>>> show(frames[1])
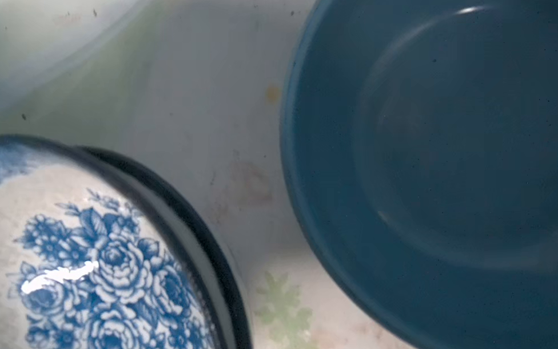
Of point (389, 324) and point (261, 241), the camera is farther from point (261, 241).
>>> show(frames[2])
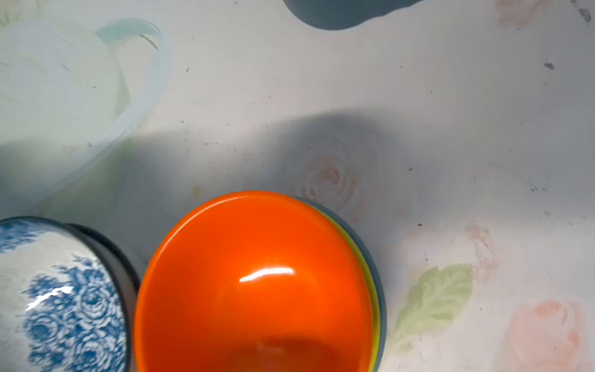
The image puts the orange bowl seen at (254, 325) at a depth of 0.191m.
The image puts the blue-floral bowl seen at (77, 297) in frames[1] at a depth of 0.128m.
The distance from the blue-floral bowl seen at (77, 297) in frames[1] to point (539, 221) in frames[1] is 0.155m.
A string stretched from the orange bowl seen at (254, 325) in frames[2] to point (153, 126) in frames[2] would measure 0.155m.
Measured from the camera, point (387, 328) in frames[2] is 0.203m away.
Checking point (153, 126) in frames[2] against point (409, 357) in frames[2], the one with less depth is point (409, 357) in frames[2].
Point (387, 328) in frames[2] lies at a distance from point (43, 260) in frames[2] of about 0.198m.
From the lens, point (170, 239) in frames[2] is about 0.172m away.
